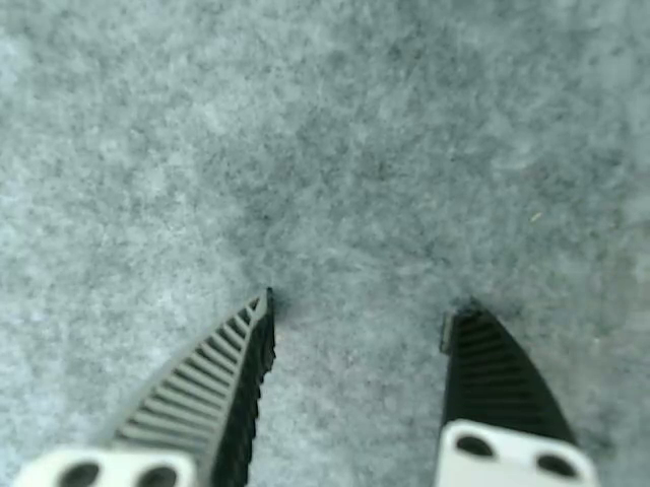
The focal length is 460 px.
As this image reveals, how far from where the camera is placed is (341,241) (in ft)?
0.37

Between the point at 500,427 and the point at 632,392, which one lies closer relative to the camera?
the point at 500,427

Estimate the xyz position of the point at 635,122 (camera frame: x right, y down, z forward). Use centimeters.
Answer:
(7.3, -2.6, 10.5)

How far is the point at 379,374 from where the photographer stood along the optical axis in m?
0.12

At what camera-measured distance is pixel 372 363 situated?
0.403 feet

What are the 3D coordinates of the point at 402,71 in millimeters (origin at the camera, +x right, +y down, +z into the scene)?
(19, -37, 101)

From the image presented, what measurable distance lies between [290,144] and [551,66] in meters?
0.06

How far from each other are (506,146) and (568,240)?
29mm

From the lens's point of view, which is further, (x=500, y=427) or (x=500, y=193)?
(x=500, y=193)

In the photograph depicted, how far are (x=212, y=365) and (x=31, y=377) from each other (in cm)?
6.2

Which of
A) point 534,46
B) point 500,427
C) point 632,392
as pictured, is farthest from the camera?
point 632,392

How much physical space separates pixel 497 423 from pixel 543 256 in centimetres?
5.0

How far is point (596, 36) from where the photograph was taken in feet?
0.33

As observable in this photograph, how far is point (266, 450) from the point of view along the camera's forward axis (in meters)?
0.13

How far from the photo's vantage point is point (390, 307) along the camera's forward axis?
11.7 cm

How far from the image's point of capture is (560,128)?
0.11 meters

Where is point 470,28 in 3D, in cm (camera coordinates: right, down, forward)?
(3.3, -4.5, 9.9)

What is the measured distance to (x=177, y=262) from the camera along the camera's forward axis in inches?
4.37

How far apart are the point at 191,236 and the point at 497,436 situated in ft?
0.25

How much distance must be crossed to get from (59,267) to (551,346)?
0.12 m

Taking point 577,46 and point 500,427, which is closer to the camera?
point 500,427

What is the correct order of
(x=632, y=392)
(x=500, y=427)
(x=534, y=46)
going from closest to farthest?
(x=500, y=427) → (x=534, y=46) → (x=632, y=392)

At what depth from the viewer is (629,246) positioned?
114 millimetres
